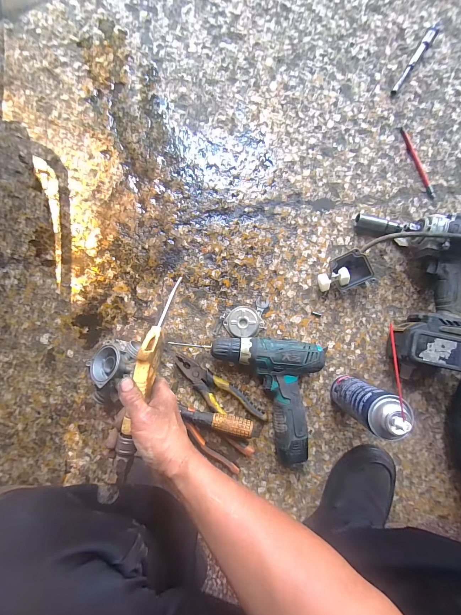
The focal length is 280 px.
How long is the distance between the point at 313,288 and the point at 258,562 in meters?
0.391

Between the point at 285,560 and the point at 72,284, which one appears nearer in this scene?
the point at 285,560

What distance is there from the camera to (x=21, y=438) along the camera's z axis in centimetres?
50.8

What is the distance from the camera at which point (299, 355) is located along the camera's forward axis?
1.499 ft

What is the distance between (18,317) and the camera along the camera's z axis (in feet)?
1.703

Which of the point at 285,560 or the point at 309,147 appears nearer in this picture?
the point at 285,560

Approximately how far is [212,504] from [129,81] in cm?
69.0

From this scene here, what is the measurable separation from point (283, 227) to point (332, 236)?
0.090 meters

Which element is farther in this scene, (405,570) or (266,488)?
(266,488)

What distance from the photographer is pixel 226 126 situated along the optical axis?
1.728 feet

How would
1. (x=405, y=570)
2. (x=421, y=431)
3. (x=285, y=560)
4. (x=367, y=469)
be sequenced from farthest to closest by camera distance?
(x=421, y=431) > (x=367, y=469) > (x=405, y=570) > (x=285, y=560)

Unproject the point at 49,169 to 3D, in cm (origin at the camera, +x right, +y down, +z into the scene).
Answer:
(-33.9, -25.9, 52.6)

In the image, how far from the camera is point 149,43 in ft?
1.736

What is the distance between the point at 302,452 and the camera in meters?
0.450

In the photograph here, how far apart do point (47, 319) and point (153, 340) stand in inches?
11.16

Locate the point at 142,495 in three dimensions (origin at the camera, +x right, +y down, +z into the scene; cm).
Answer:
(-10.0, 21.4, 31.9)

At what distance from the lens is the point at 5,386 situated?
0.514 metres

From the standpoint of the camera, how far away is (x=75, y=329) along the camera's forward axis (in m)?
0.521

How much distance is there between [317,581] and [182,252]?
466mm

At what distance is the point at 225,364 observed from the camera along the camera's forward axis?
50.9cm

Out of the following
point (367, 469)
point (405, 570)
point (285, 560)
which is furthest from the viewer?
point (367, 469)

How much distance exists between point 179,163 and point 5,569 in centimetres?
55.5

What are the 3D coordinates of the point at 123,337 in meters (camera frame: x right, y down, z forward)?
(-0.197, 0.055, 0.516)
